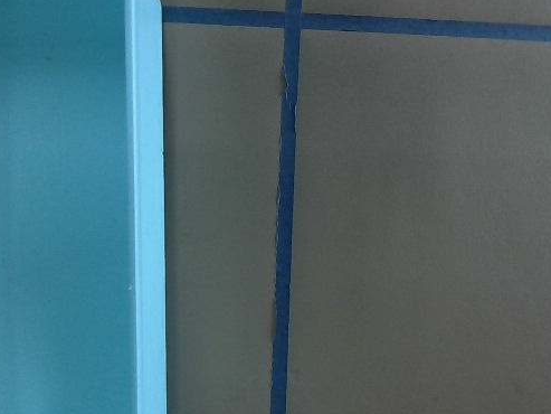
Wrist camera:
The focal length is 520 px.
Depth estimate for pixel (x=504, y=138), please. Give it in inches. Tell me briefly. Approximately 13.4 inches.
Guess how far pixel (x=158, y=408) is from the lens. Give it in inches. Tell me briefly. Somewhere near 11.3 inches.
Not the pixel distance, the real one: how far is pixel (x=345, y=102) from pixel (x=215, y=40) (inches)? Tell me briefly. roughly 3.6 inches
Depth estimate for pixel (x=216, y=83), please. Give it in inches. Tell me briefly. About 13.3 inches from the camera.
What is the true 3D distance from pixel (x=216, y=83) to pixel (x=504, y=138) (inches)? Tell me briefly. About 7.6 inches, straight-line.
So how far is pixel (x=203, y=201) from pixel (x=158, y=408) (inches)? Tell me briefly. Straight line: 5.0 inches.
